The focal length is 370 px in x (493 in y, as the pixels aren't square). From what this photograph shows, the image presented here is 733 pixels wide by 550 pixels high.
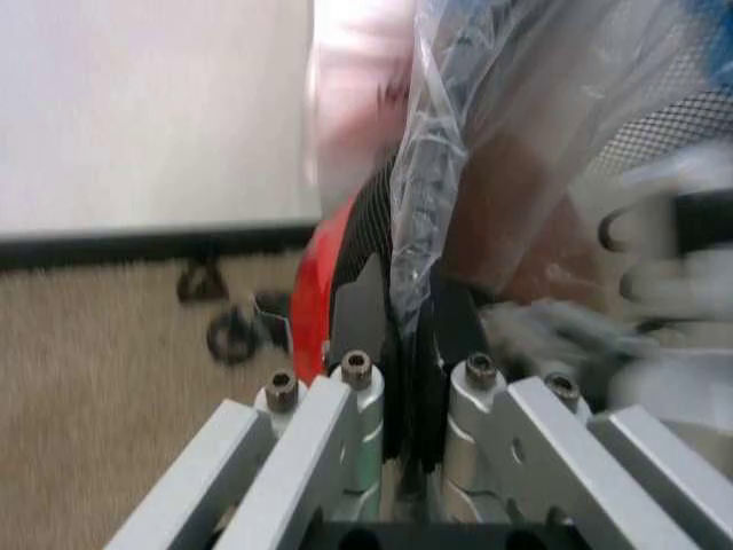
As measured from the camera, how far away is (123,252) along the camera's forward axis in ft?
1.53

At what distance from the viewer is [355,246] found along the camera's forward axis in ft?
0.45

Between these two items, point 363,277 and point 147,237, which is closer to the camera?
point 363,277

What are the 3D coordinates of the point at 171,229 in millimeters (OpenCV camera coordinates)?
(-241, -45, 461)

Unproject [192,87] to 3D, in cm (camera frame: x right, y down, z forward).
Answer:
(-16.2, -13.5, 34.8)

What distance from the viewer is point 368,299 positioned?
0.11 metres

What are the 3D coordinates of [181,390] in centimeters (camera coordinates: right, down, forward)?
(-22.5, 10.3, 45.4)

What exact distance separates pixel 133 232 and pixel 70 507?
23.1 centimetres

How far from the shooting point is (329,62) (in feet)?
0.95

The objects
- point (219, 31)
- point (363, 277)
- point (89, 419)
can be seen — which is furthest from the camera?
point (89, 419)

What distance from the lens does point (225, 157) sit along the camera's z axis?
40.9 centimetres

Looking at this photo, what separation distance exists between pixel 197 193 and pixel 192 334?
14.2 cm

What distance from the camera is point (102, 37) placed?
0.30 metres

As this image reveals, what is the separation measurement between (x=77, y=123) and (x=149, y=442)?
10.41 inches

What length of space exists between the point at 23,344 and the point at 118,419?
0.437 feet

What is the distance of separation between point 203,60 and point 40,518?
1.236 feet

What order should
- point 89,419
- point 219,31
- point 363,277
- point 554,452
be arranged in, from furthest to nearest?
point 89,419 > point 219,31 > point 363,277 > point 554,452

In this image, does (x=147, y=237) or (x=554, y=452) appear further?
(x=147, y=237)

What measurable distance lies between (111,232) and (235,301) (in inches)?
6.23

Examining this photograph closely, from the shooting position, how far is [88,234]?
0.43 metres

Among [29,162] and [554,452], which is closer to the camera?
[554,452]

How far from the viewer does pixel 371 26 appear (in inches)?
10.91

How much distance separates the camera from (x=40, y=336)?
438 mm
